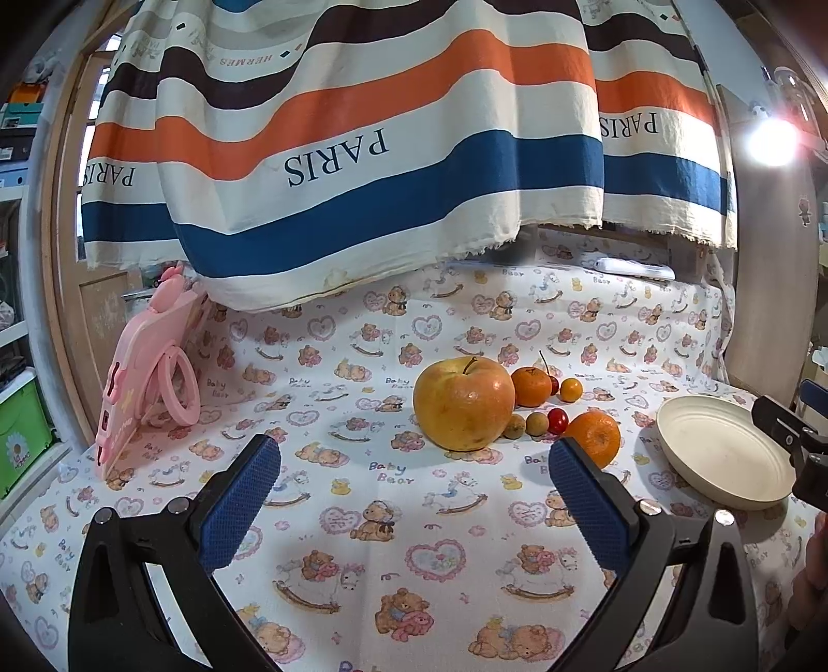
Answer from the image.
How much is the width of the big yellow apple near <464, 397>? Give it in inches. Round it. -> About 3 in.
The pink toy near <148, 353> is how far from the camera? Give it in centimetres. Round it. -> Its depth is about 22 cm.
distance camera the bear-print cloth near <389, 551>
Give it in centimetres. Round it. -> About 17 cm.
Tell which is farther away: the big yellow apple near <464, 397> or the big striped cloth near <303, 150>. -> The big striped cloth, I'd say.
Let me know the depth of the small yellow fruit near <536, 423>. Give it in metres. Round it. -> Roughly 0.28 m.
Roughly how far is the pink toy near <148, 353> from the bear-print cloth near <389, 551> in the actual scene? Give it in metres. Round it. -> That's roughly 0.27 m.
